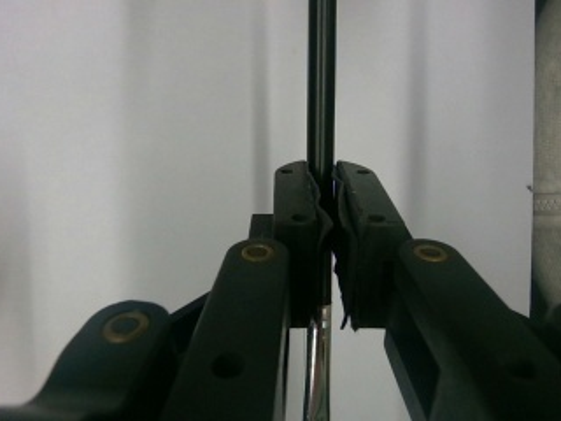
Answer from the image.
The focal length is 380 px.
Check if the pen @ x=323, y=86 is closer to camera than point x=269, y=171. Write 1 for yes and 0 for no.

1

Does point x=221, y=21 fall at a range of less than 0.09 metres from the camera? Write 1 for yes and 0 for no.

0

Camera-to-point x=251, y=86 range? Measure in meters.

Close to 0.193 metres.

